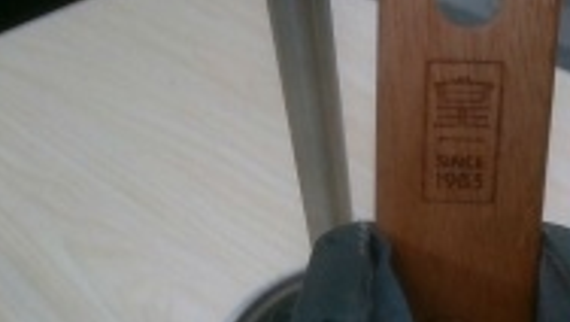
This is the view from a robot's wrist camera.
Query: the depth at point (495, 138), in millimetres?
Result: About 94 mm.
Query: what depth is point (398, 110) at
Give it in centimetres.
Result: I'd estimate 9.7 cm.
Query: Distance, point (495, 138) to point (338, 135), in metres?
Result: 0.153 m
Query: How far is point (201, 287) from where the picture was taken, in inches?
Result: It's about 14.8 in away.
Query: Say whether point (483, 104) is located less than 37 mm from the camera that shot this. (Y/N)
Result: N
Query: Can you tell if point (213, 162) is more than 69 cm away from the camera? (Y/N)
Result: N
